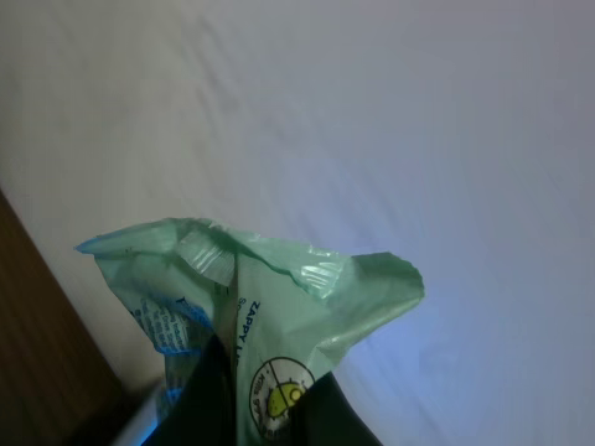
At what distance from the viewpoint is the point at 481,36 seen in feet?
0.625

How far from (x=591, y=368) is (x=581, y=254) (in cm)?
5.6

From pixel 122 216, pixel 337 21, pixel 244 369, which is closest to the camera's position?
pixel 244 369

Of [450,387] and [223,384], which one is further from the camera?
[450,387]

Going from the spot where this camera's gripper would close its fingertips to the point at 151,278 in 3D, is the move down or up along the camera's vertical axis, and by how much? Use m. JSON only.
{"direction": "up", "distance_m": 0.022}

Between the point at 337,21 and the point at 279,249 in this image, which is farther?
the point at 337,21

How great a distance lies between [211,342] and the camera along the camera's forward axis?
0.079 meters

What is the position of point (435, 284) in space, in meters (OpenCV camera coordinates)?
(0.068, 0.030, 0.207)

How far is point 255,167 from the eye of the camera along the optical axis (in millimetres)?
206

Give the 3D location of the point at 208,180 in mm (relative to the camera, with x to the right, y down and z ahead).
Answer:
(-47, -23, 209)

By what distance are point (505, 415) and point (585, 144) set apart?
0.447 feet

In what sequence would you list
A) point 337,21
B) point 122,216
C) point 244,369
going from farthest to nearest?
point 122,216 → point 337,21 → point 244,369

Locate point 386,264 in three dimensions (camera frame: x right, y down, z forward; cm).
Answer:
(1.8, 0.8, 8.4)

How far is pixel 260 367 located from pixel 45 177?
0.209m

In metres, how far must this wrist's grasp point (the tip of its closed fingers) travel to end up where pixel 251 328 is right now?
0.028

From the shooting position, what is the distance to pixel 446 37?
19.2cm

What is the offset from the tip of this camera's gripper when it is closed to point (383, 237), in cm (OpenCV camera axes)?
(5.2, -2.7, 11.1)

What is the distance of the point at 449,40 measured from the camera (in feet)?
0.629

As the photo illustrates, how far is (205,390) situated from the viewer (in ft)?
0.215

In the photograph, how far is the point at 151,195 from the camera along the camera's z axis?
0.212 metres

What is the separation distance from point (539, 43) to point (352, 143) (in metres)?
0.091

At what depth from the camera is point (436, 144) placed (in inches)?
7.81

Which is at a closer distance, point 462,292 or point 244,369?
point 244,369

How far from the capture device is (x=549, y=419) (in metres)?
0.211

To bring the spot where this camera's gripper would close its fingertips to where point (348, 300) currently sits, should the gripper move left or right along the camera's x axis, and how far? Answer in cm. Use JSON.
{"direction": "right", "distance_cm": 2.0}
